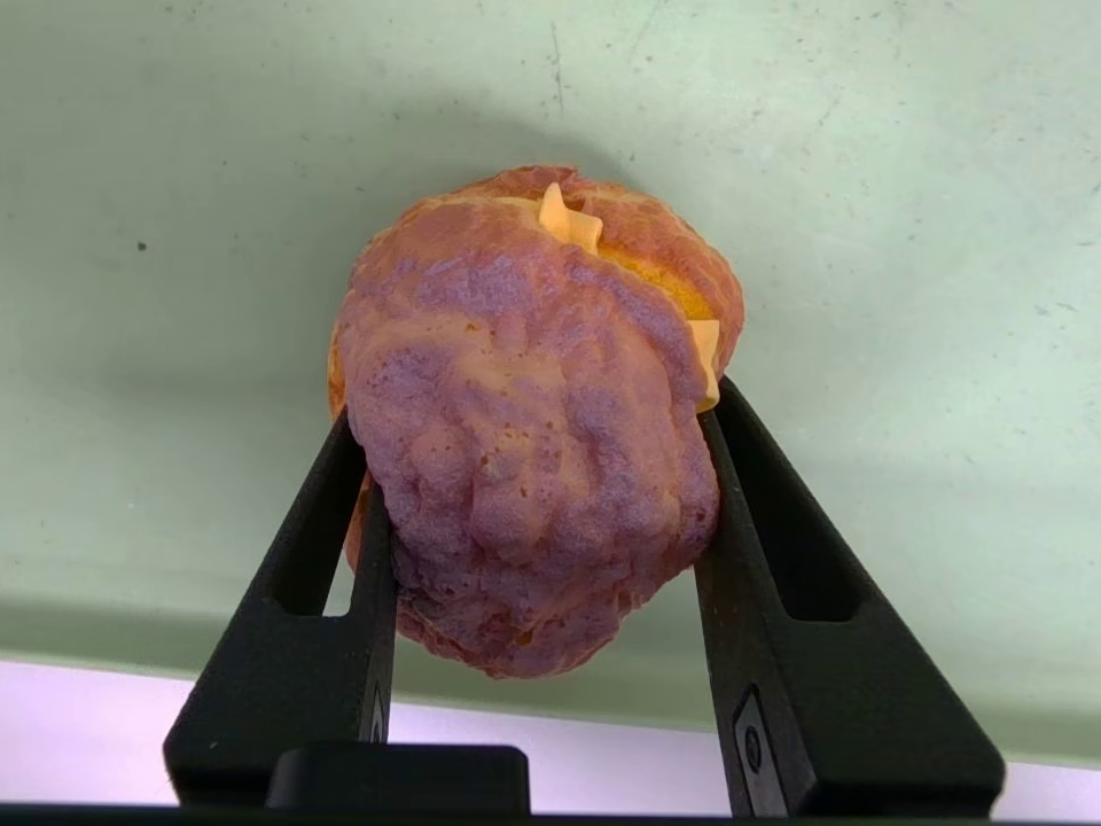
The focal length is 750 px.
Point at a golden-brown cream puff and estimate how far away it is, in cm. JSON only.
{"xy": [535, 459], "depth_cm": 9.4}
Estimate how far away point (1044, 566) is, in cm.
15.7
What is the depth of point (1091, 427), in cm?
14.5
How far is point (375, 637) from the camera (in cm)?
8.7
